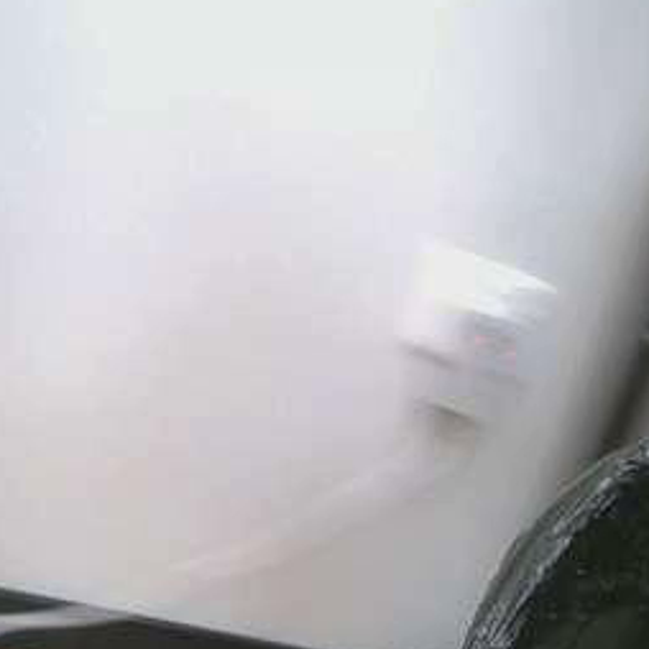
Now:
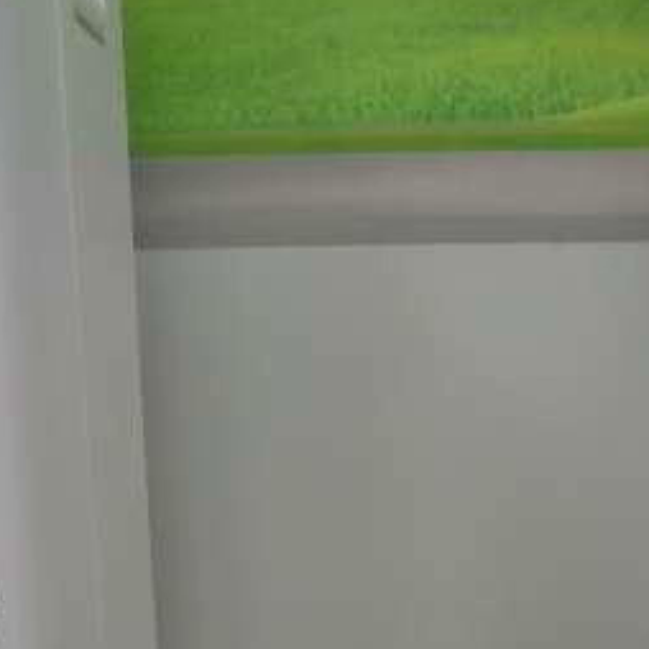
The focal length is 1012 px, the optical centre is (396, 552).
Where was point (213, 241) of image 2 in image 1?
out of view
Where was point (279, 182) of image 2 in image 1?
out of view
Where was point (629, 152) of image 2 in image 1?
out of view
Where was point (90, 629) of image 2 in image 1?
out of view
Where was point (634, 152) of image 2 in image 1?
out of view
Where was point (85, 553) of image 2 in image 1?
out of view
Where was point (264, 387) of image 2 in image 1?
out of view
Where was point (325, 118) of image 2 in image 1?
out of view
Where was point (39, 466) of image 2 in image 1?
out of view
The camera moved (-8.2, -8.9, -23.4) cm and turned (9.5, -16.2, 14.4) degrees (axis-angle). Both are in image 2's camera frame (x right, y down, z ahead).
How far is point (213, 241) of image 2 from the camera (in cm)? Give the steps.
Match in image 1: out of view, so can't triangulate
Depth by eye: about 98.7 cm
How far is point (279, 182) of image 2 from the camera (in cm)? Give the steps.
Match in image 1: out of view, so can't triangulate
Depth by eye: about 97.4 cm
